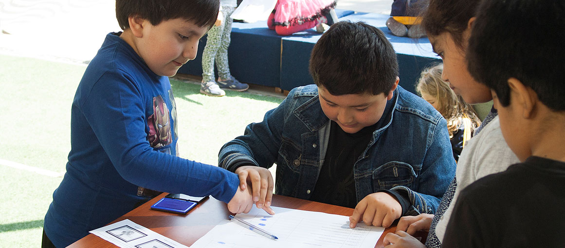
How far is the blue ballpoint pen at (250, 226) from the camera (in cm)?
101.7
